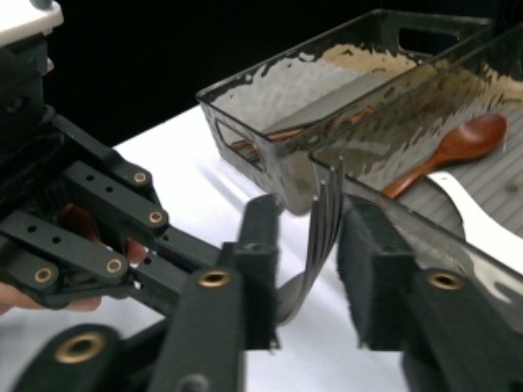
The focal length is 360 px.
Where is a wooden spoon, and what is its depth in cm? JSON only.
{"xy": [471, 141], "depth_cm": 29.6}
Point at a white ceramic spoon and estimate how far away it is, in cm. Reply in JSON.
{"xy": [517, 253], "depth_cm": 21.1}
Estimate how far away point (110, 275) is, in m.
0.12
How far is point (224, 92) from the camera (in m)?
0.37
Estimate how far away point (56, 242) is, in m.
0.13
